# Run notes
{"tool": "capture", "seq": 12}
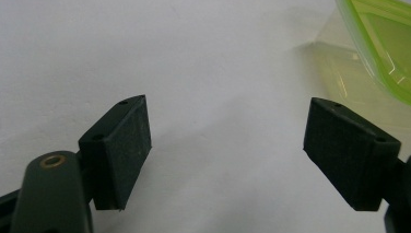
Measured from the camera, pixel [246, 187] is 12.4 cm away.
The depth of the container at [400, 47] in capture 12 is 16.0 cm.
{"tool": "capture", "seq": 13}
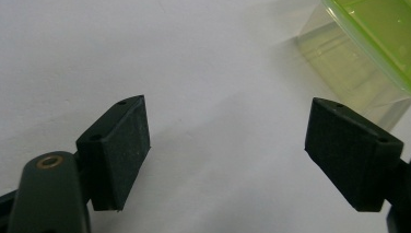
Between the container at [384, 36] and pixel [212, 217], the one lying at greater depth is the container at [384, 36].
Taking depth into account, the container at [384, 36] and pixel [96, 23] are 19.1 cm apart.
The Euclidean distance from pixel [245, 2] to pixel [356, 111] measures 13.1 cm.
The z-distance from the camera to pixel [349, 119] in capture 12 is 8.0 cm.
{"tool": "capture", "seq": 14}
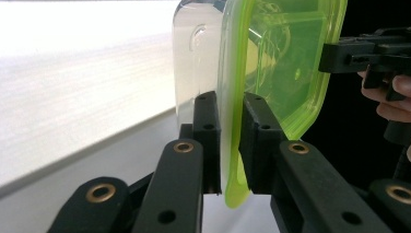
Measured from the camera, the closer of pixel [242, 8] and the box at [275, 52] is pixel [242, 8].
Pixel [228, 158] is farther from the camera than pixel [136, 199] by 4.3 cm.
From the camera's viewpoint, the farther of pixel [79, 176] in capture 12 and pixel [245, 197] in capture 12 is pixel [245, 197] in capture 12.
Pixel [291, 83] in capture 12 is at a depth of 17.7 cm.
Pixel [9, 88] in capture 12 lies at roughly 10.8 cm from the camera.
